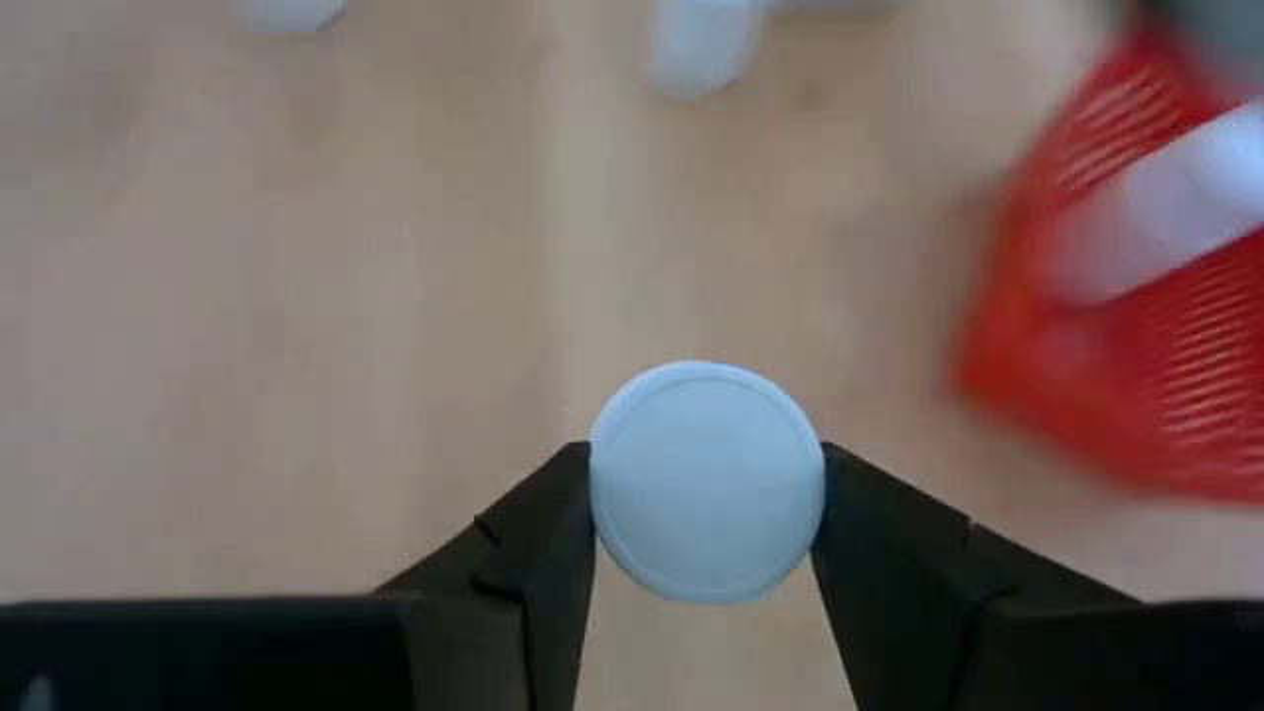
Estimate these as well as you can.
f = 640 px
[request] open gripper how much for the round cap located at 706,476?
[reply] Something like 3.4 centimetres.
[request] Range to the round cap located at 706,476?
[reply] It's roughly 8.8 centimetres from the lens.
